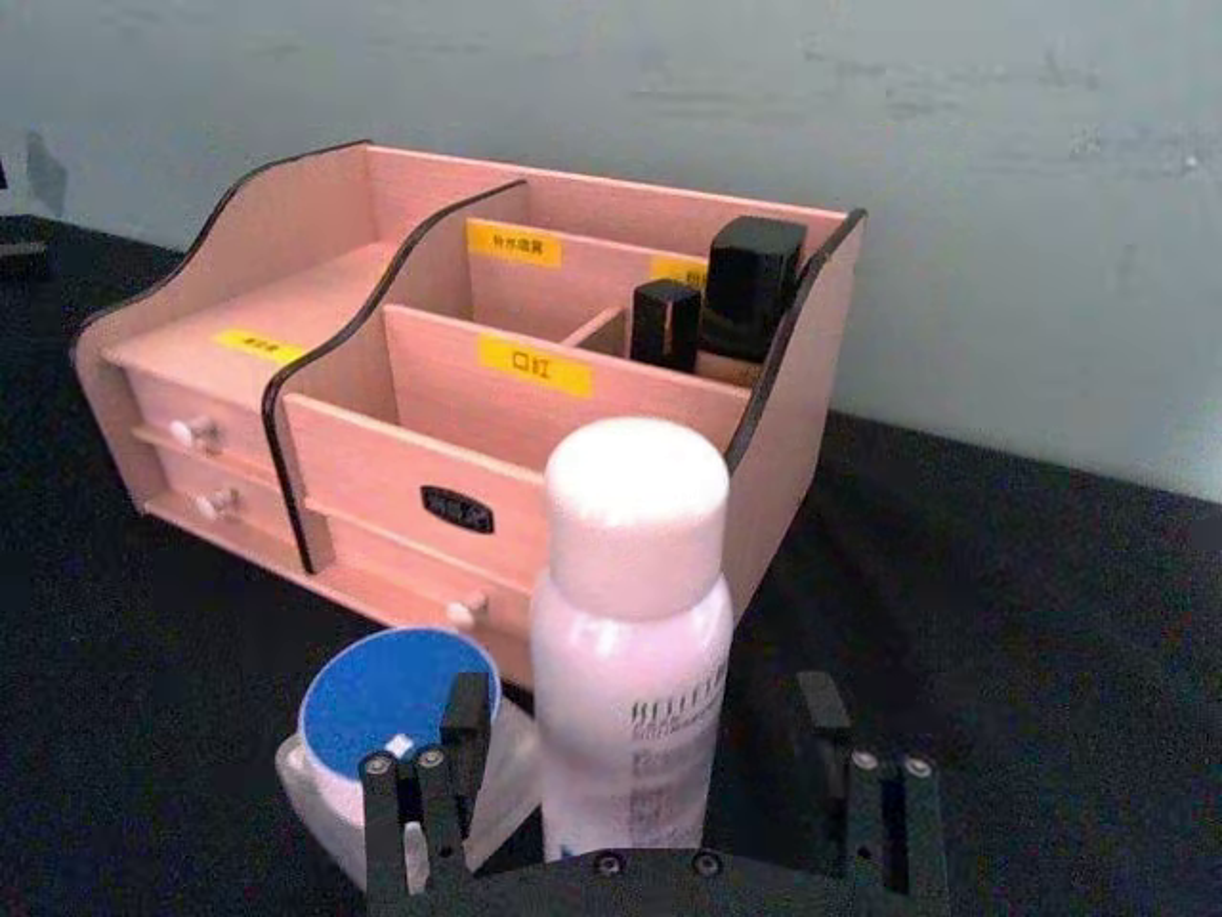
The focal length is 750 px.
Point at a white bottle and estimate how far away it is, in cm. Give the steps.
Position in the image: (631, 610)
Edges: (531, 639), (730, 639)
Span in pixels = 730 - 531 = 199 px
Actual span: about 4.1 cm
Depth = focal length * actual span / span in pixels = 750 * 4.1 / 199 = 15.5 cm
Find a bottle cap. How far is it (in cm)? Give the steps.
Position in the image: (638, 486)
Edges: (636, 417), (636, 618)
Span in pixels = 618 - 417 = 201 px
Actual span: about 3.9 cm
Depth = focal length * actual span / span in pixels = 750 * 3.9 / 201 = 14.6 cm
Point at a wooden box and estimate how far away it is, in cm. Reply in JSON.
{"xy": [325, 358], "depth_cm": 28.6}
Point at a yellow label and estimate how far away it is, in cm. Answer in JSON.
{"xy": [541, 367], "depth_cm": 28.0}
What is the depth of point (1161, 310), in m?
0.360
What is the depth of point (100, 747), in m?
0.254
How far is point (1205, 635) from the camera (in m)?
0.299
